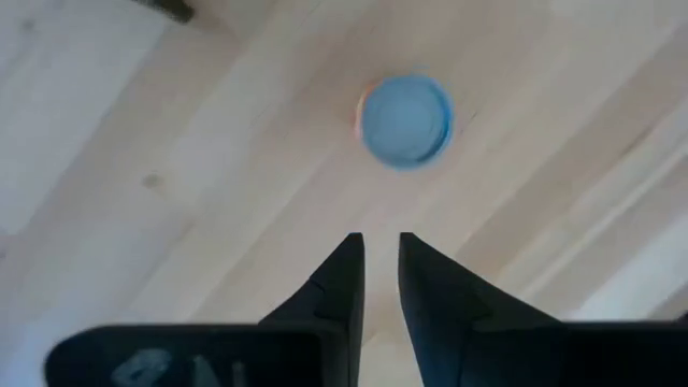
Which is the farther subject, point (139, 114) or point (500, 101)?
point (500, 101)

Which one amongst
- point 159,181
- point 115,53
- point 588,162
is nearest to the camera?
point 115,53

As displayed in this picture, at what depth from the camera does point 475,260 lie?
304mm

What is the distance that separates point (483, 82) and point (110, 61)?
264 mm

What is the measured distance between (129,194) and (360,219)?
0.18 meters

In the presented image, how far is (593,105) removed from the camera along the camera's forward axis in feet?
0.90

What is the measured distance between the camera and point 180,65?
239 mm

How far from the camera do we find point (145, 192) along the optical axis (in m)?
0.26

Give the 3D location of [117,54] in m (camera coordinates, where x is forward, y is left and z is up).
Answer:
(0.234, 0.153, 0.093)

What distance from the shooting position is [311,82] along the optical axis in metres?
0.25

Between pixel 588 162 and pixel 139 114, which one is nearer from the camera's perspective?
pixel 139 114

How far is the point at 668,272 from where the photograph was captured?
32.6cm

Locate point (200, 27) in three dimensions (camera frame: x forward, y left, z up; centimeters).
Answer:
(23.3, 9.7, 11.1)

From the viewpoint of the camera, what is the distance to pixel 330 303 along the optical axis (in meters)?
0.06

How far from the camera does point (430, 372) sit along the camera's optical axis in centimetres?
7.7

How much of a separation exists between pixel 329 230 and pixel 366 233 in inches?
1.19

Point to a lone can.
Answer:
(405, 122)

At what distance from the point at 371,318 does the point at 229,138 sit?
19.5 centimetres
